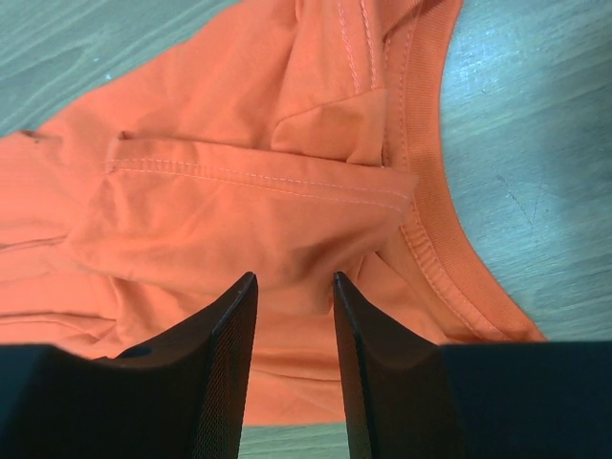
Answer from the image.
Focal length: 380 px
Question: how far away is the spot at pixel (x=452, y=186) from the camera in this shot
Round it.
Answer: 7 in

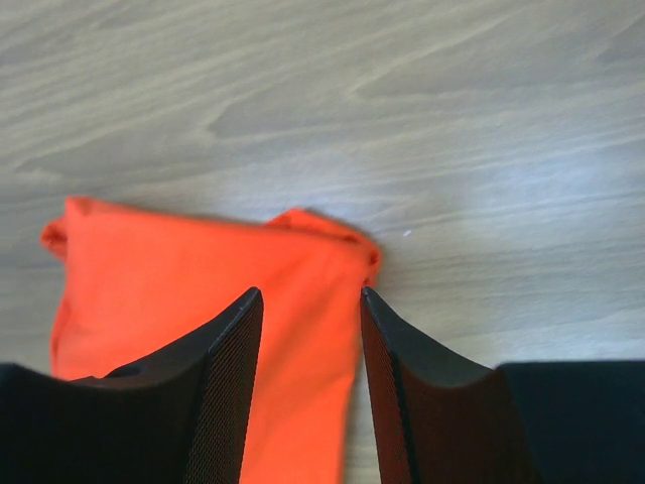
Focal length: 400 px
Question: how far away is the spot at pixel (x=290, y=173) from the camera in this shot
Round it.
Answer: 10 in

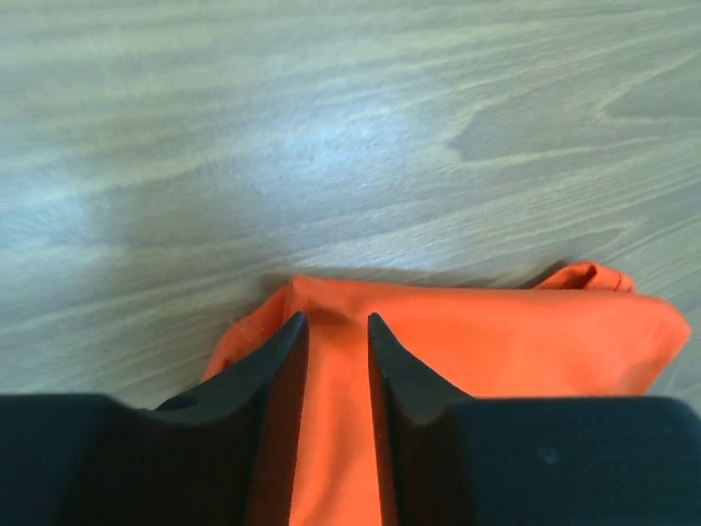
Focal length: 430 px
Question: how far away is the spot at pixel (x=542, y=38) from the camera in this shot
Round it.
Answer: 8 in

